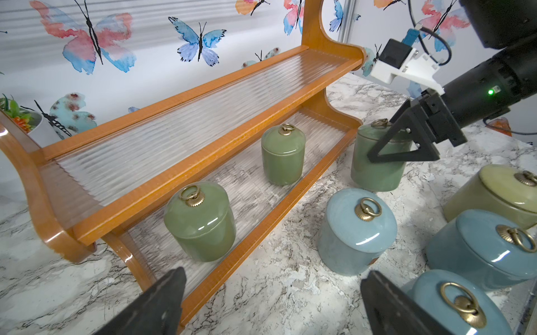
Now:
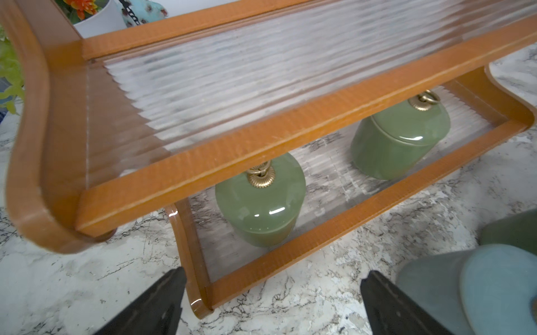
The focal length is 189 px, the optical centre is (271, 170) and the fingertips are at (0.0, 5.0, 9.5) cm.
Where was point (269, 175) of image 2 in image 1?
[200, 196]
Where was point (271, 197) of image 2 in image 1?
[206, 213]
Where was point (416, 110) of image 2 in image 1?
[284, 136]
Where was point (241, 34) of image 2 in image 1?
[166, 118]
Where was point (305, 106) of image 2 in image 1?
[217, 140]
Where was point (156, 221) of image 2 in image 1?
[113, 286]
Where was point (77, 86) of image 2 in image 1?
[47, 175]
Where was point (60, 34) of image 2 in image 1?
[30, 146]
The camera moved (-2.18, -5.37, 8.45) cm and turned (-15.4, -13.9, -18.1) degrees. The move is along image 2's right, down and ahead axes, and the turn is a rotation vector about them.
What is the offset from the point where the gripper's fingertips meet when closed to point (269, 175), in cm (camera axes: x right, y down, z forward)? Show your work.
Same point in image 1: (200, 196)
Lens distortion: small
With the camera's turn undone = (200, 196) rotated by (15.4, 13.9, 18.1) degrees = (251, 130)
Disparity in y = 130 - 175 = -45 px
Pixels from centre = 130 - 170 = -40 px
Depth = (focal length * move down - pixels from centre * move ahead) / disparity = (189 * (-5.37) - (-40) * 8.45) / (-45) = (-1014.93 - (-338)) / (-45) = -676.93 / (-45) = 15.0 cm
Right of the camera = (x - centre x) * depth / focal length = (269 - 271) * 15.0 / 189 = -0.2 cm
Down from the camera = (y - centre y) * depth / focal length = (175 - 170) * 15.0 / 189 = 0.4 cm
Offset = (right, down, depth) - fingertips = (-0.2, 0.4, 15.0) - (0.0, 5.0, 9.5) = (-0.2, -4.6, 5.5) cm
Between the fingers? no
